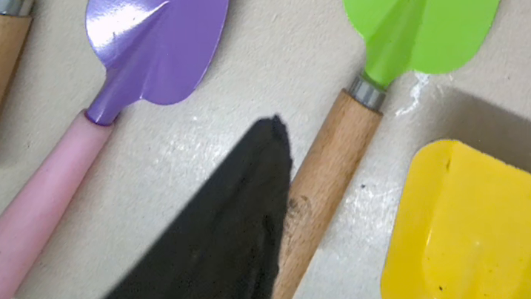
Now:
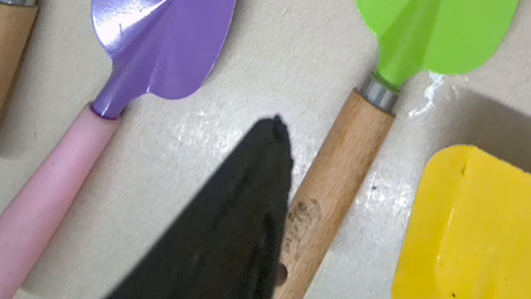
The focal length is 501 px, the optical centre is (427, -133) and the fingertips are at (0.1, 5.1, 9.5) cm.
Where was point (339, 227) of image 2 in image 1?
[328, 225]
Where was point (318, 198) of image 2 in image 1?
[309, 195]
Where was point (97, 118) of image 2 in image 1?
[91, 125]
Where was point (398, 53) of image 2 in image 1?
[385, 54]
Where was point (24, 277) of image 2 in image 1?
[17, 284]
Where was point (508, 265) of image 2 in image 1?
[492, 257]
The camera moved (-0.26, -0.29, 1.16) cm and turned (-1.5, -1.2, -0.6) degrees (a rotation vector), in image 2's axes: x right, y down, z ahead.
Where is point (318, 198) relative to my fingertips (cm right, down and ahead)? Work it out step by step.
Same point in image 1: (309, 195)
Lens distortion: small
With the camera's turn undone = (309, 195) rotated by (1.5, 1.2, 0.6) degrees = (319, 174)
Shift in y = 174 − 198 = -24 px
Pixels from centre = 174 − (-133) = 307 px
Depth = (focal length × move down − pixels from centre × move ahead) / shift = (501 × (-0.29) − 307 × 1.16) / (-24) = (-145.29 − 356.12) / (-24) = -501.41 / (-24) = 20.9 cm
Right of the camera ≈ -4.6 cm
Down from the camera ≈ 12.9 cm
Offset = (right, down, depth) − fingertips = (-4.6, 12.9, 20.9) − (0.1, 5.1, 9.5) = (-4.7, 7.8, 11.4) cm
Would closing now pinch that exact spot? no
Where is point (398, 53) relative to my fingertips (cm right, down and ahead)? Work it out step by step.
Same point in image 1: (385, 54)
Lens distortion: small, but non-square pixels can throw off triangulation
Depth by eye ≈ 22.0 cm
Right of the camera ≈ -1.3 cm
Down from the camera ≈ 7.6 cm
Offset = (right, down, depth) − fingertips = (-1.3, 7.6, 22.0) − (0.1, 5.1, 9.5) = (-1.4, 2.5, 12.5) cm
Would closing now pinch that exact spot? no
